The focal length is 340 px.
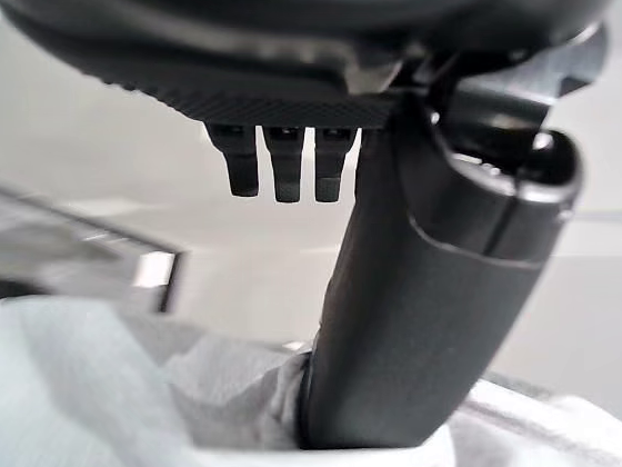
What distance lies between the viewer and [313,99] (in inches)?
2.47

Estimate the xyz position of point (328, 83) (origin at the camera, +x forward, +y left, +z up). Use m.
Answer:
(0.058, -0.003, 0.025)

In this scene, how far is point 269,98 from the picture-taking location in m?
0.062

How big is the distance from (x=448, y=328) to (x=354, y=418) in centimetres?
4.4

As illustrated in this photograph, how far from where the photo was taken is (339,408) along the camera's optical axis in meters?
0.096

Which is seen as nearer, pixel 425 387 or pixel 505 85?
pixel 505 85

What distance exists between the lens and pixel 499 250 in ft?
0.196

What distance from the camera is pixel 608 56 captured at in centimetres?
20.3

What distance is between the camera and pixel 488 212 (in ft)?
0.184

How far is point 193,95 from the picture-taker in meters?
0.061

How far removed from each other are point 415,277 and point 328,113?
0.038 metres

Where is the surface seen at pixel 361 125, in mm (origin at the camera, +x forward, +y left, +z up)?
(71, -11, 23)

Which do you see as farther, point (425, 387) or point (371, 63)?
point (425, 387)

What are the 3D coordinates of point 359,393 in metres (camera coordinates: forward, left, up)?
(0.089, -0.013, -0.042)

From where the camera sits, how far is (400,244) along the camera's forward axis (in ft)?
0.225

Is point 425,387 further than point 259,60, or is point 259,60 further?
point 425,387

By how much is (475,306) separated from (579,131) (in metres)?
0.280

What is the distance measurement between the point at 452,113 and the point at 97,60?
0.195 feet

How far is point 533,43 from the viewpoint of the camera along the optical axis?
2.06 inches

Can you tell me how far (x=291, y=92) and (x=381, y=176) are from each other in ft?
0.078
